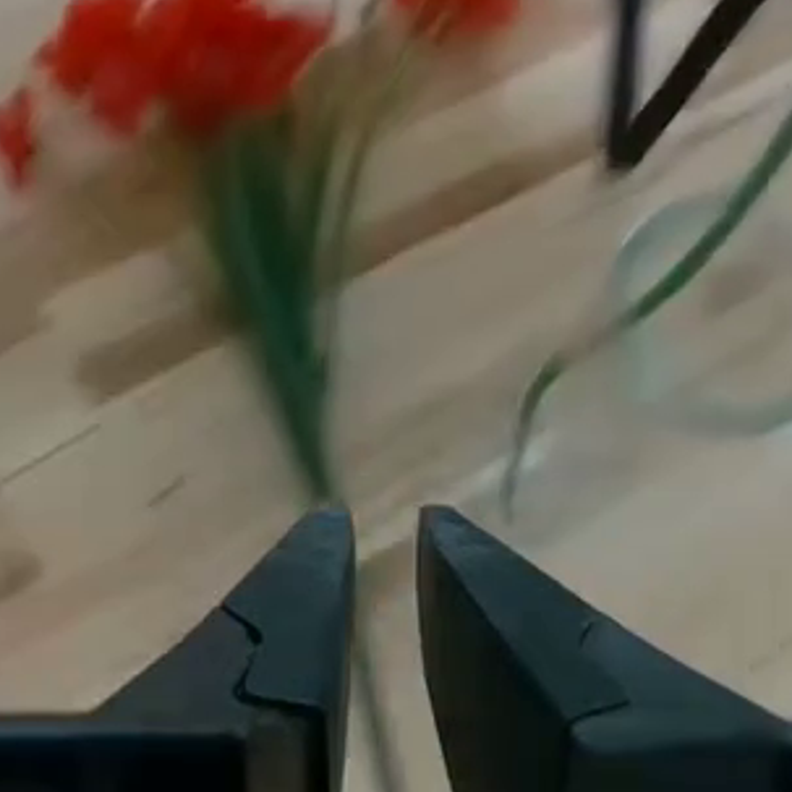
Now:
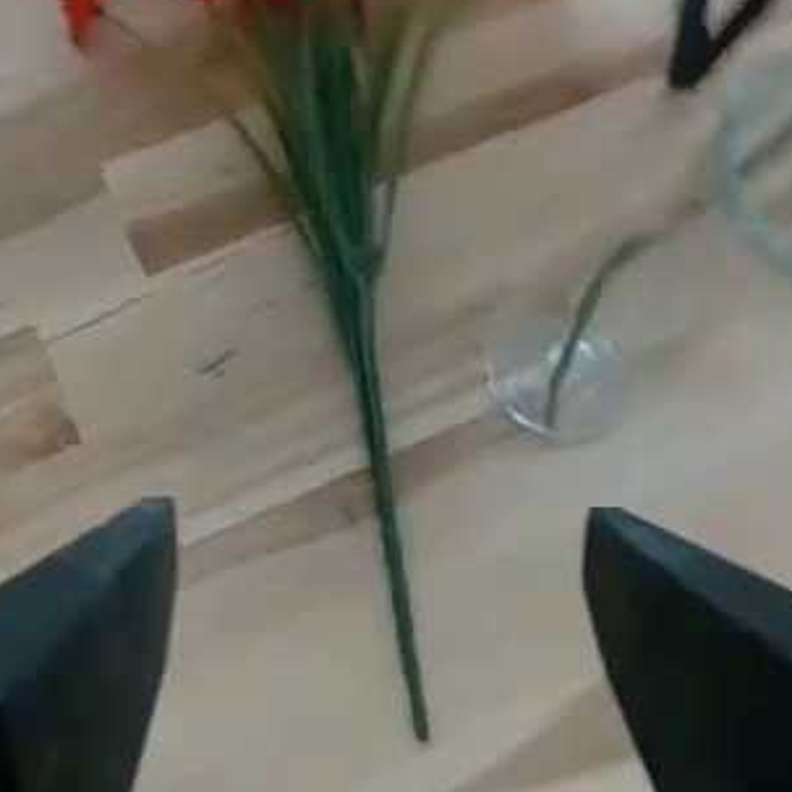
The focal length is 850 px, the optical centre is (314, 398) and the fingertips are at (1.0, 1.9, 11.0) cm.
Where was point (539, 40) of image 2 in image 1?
[472, 136]
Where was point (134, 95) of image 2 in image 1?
[72, 228]
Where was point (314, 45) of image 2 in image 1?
[243, 172]
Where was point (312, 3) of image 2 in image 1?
[237, 131]
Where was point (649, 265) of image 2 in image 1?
[575, 382]
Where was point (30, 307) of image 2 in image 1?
out of view
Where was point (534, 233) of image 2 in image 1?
[481, 332]
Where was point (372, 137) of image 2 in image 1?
[308, 254]
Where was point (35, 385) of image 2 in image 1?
out of view
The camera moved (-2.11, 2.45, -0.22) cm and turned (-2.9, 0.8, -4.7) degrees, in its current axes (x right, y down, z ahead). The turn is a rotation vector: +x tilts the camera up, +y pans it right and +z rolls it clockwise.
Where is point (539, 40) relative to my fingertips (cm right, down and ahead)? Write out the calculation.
In image 1: (472, 136)
Lens distortion: small
With the camera's turn undone = (472, 136) rotated by (2.9, -0.8, 4.7) degrees = (485, 103)
Parallax in y = 103 - 40 = 63 px
Pixels from centre = 103 - 398 = -295 px
Depth = (focal length * move down - pixels from centre * move ahead) / parallax = (850 * 2.45 - (-295) * (-0.22)) / 63 = (2082.5 - 64.9) / 63 = 2017.6 / 63 = 32.0 cm
Right of the camera = (x - centre x) * depth / focal length = (539 - 314) * 32.0 / 850 = 8.5 cm
Down from the camera = (y - centre y) * depth / focal length = (40 - 398) * 32.0 / 850 = -13.5 cm
Offset = (right, down, depth) - fingertips = (8.5, -13.5, 32.0) - (1.0, 1.9, 11.0) = (7.5, -15.4, 21.0) cm
Between the fingers? no
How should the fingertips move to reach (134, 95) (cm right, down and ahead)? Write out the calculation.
In image 1: (72, 228)
Lens distortion: small
With the camera's turn undone = (72, 228) rotated by (2.9, -0.8, 4.7) degrees = (73, 162)
Parallax in y = 162 - 95 = 67 px
Pixels from centre = 162 - 398 = -236 px
Depth = (focal length * move down - pixels from centre * move ahead) / parallax = (850 * 2.45 - (-236) * (-0.22)) / 67 = (2082.5 - 51.92) / 67 = 2030.58 / 67 = 30.3 cm
Right of the camera = (x - centre x) * depth / focal length = (134 - 314) * 30.3 / 850 = -6.4 cm
Down from the camera = (y - centre y) * depth / focal length = (95 - 398) * 30.3 / 850 = -10.8 cm
Offset = (right, down, depth) - fingertips = (-6.4, -10.8, 30.3) - (1.0, 1.9, 11.0) = (-7.4, -12.7, 19.3) cm
Between the fingers? no
